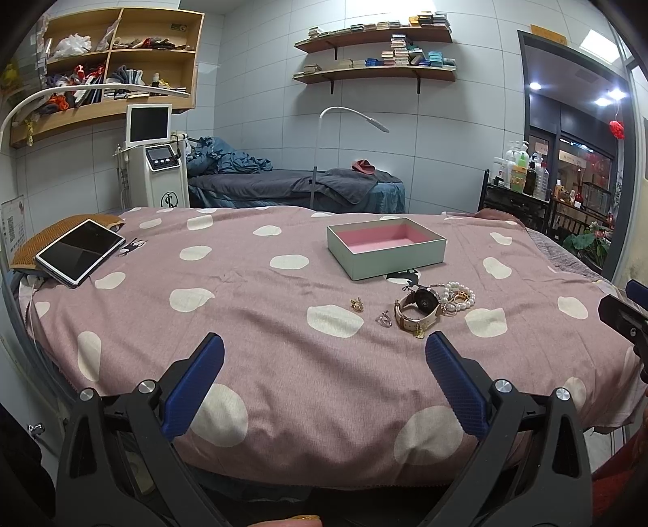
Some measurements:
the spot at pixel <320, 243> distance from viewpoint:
54.2 centimetres
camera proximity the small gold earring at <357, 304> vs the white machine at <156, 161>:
the small gold earring
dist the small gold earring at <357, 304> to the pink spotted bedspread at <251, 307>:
13.9 centimetres
